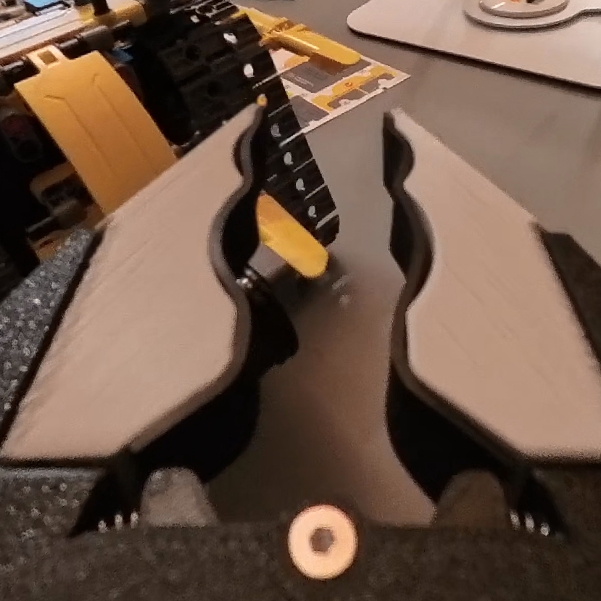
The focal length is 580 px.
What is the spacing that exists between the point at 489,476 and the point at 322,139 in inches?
10.93

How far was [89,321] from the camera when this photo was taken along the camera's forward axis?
8.3cm

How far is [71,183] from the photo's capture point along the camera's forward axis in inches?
6.75

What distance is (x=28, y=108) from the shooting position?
0.161 meters

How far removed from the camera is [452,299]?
3.25 inches

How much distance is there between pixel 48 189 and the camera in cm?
17.2

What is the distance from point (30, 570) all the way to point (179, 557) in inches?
0.50

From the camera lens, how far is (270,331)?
0.588 feet

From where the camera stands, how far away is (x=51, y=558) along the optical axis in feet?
0.193

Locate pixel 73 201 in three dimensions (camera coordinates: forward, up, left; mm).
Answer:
(166, 30, 63)

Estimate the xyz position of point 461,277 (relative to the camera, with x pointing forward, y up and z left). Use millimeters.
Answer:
(86, 5, -24)

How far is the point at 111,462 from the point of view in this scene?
6.9 cm

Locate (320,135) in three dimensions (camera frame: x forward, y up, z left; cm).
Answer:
(32.1, 9.7, -1.2)

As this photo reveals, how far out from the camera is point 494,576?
0.182 feet
